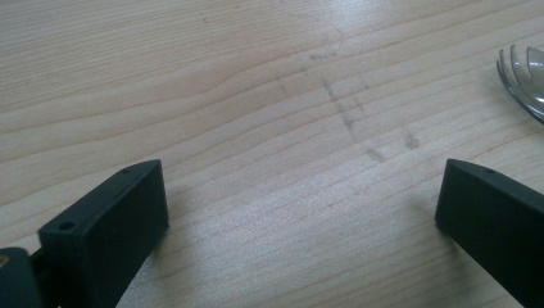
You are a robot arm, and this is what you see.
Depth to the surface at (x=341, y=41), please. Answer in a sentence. The range from the camera to the surface at (x=341, y=41) is 0.136 m.
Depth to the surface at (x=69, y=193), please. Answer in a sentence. The range from the camera to the surface at (x=69, y=193) is 0.105 m.
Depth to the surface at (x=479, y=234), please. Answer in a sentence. The range from the camera to the surface at (x=479, y=234) is 0.072 m.
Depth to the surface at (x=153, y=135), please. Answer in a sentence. The range from the camera to the surface at (x=153, y=135) is 0.116 m.
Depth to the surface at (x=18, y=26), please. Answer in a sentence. The range from the camera to the surface at (x=18, y=26) is 0.143 m.
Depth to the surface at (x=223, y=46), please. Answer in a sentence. The range from the camera to the surface at (x=223, y=46) is 0.136 m.
